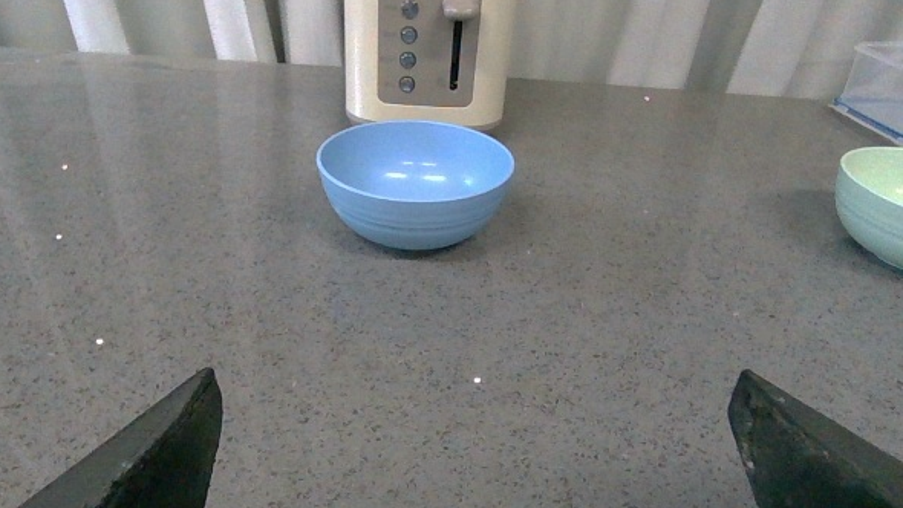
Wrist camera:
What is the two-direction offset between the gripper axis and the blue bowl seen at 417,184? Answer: Left by 0.5 centimeters / down by 12.4 centimeters.
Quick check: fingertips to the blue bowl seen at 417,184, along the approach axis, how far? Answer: Roughly 38.6 centimeters.
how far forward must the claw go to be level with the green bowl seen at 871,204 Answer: Roughly 29.6 centimeters.
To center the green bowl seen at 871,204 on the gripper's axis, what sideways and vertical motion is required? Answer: Right by 30.2 centimeters / down by 10.1 centimeters.
